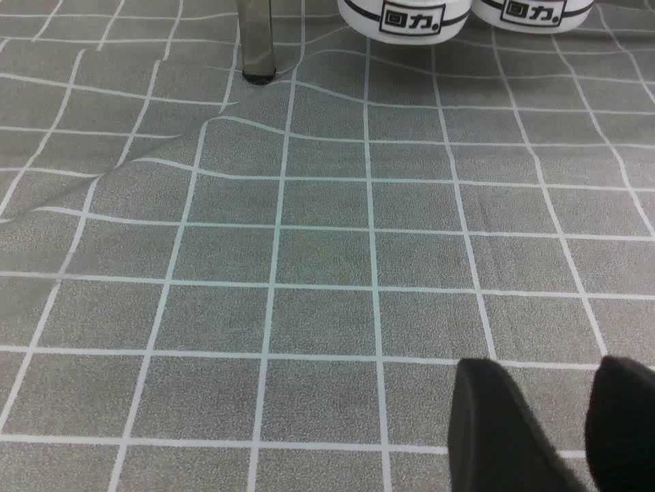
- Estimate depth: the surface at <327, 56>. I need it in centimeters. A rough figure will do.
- 45 centimeters
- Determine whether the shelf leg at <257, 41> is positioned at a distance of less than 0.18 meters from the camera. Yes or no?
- no
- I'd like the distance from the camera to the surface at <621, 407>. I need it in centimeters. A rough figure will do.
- 11 centimeters
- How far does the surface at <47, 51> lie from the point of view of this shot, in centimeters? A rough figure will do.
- 45 centimeters
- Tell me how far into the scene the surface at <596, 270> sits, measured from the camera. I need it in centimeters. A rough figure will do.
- 31 centimeters
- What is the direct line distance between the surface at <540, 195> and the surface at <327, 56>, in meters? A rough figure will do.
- 0.19 meters
